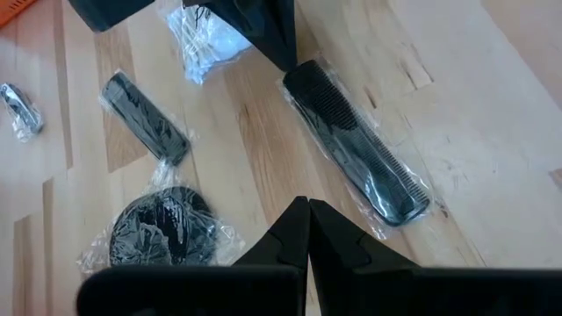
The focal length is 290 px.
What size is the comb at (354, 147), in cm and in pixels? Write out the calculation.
True span ≈ 12.8 cm
Opposite edges: (291, 71), (413, 218)
Apparent span = sqrt((413 - 291)^2 + (218 - 71)^2) = 191 px
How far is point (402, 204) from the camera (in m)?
0.164
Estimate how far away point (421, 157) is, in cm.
16.6
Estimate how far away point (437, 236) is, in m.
0.155
